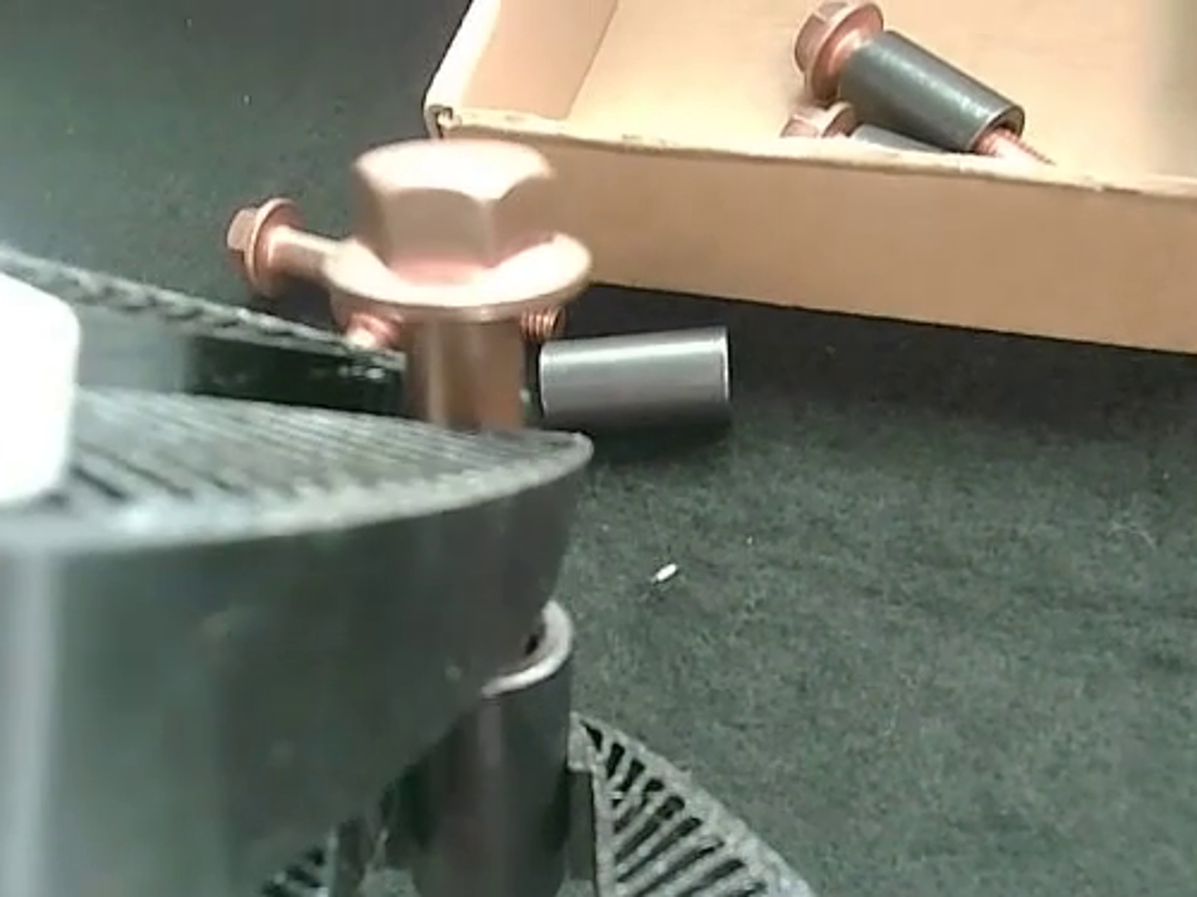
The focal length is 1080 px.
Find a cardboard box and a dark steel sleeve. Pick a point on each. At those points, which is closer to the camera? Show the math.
Cardboard box: at (1157, 238), depth ≈ 18.0 cm
Dark steel sleeve: at (903, 89), depth ≈ 21.8 cm
Depths: 18.0 < 21.8
Closer: cardboard box
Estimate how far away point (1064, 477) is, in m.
0.192
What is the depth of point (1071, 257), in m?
0.190
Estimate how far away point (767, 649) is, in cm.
18.6
